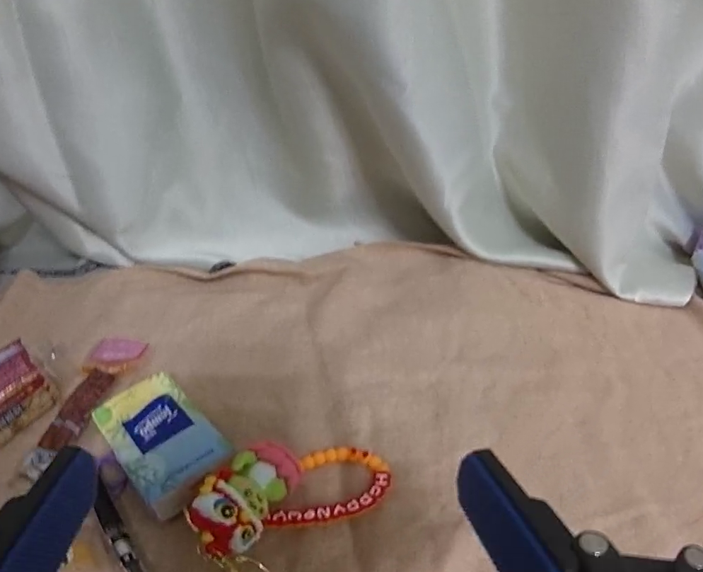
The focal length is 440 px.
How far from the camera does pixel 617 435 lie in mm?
219

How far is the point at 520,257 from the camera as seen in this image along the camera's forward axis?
33.5 centimetres

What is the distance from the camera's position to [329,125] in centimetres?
31.0

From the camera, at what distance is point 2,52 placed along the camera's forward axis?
0.207 metres

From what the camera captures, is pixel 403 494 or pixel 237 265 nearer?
pixel 403 494

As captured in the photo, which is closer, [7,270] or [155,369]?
[155,369]

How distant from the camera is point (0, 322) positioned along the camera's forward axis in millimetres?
268

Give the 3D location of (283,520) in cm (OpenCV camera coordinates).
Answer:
(-2.8, 10.6, 17.6)

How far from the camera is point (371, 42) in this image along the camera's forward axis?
233 millimetres

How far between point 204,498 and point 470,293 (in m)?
0.231

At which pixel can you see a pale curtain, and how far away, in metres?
(275, 56), 0.270 metres

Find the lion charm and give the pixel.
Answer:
(233, 502)

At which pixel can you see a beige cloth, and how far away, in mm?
[523,410], 236 mm

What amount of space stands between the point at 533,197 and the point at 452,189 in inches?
3.16

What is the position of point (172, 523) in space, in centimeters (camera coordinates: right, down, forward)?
(-8.3, 11.5, 17.4)

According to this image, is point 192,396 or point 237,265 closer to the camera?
point 192,396

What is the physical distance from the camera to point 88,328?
11.10 inches

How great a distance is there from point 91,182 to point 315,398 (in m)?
0.247

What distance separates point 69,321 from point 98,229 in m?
0.087

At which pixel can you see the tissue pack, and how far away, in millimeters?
(161, 439), 185 millimeters

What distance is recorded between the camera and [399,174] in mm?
342
